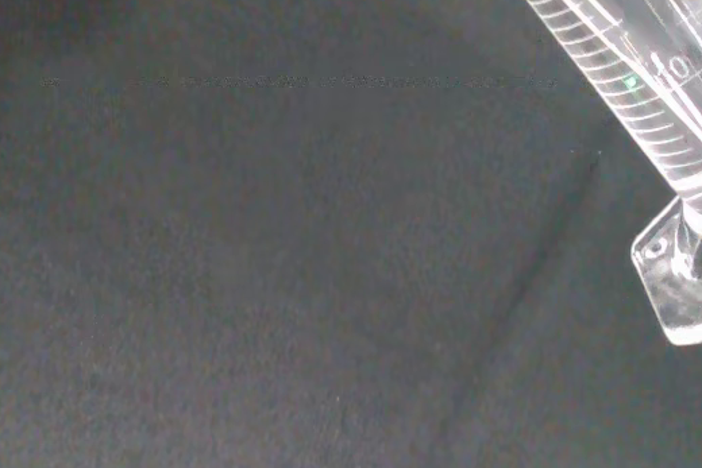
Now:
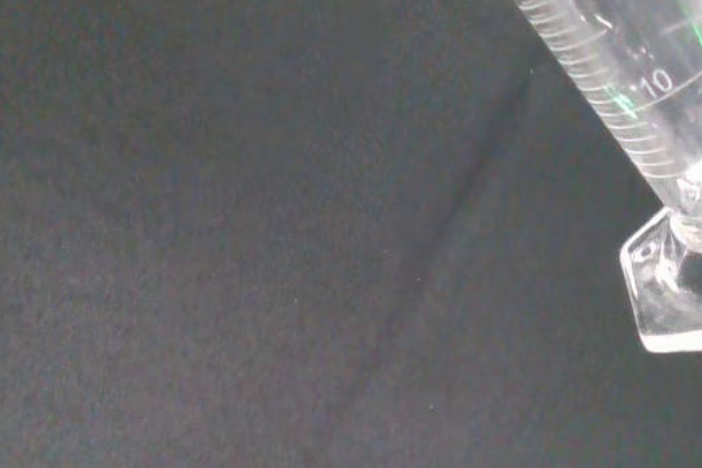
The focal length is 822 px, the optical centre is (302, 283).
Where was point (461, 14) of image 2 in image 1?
[518, 92]
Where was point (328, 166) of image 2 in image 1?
[374, 252]
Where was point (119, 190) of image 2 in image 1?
[148, 273]
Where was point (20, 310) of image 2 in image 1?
[40, 399]
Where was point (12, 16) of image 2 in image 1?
[45, 95]
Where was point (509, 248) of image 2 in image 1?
[582, 348]
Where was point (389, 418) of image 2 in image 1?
out of view
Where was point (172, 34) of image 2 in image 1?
[207, 112]
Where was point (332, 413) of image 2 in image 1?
out of view
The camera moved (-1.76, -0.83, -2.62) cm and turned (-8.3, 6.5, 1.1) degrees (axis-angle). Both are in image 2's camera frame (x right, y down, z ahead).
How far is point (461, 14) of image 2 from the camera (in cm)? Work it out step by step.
Match in image 1: (518, 92)
Lens distortion: small
Without the rotation = (518, 92) rotated by (8.3, -6.5, -1.1) degrees = (423, -36)
Shift in y = -36 − 14 = -50 px
Pixels from centre = -36 − 283 = -319 px
Depth = (focal length × move down − pixels from centre × move ahead) / shift = (822 × (-0.83) − (-319) × (-2.62)) / (-50) = (-682.26 − 835.78) / (-50) = -1518.04 / (-50) = 30.4 cm
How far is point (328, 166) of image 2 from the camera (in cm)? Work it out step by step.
Match in image 1: (374, 252)
Lens distortion: small
Without the rotation = (374, 252) rotated by (8.3, -6.5, -1.1) degrees = (279, 131)
Shift in x = 279 − 328 = -49 px
Pixels from centre = 279 − 302 = -23 px
Depth = (focal length × move right − pixels from centre × move ahead) / shift = (822 × (-1.76) − (-23) × (-2.62)) / (-49) = (-1446.72 − 60.26) / (-49) = -1506.98 / (-49) = 30.8 cm
